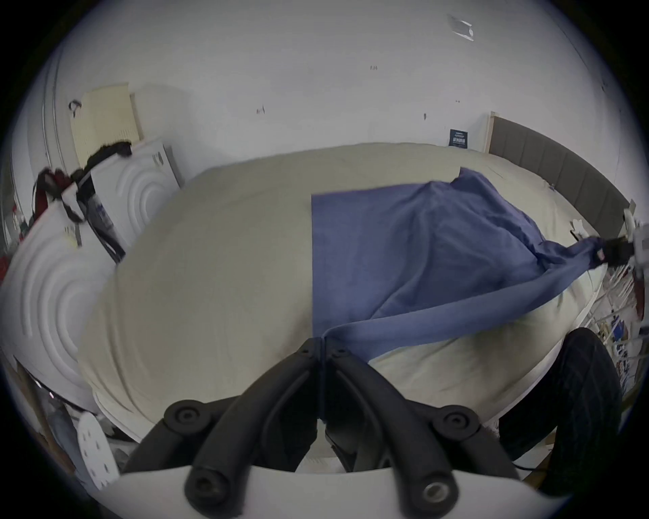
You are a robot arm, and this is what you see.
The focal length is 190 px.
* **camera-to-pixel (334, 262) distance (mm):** 305
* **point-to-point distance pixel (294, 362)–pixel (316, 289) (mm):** 191
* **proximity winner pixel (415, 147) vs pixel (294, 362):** pixel (294, 362)
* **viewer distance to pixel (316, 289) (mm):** 273
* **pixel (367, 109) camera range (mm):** 852
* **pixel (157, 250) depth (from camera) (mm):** 394
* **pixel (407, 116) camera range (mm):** 880
